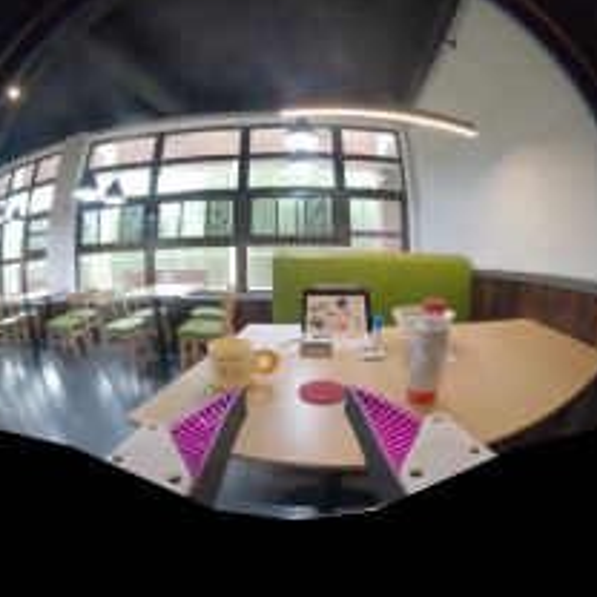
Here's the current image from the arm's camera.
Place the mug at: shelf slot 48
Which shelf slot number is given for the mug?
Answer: Slot 48
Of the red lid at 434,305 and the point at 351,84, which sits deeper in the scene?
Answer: The point at 351,84.
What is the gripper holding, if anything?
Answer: The gripper is open and isn't holding anything.
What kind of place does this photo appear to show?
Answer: It looks like an indoor dining area with tables, chairs and large windows.
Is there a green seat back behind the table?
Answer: Yes, there is.
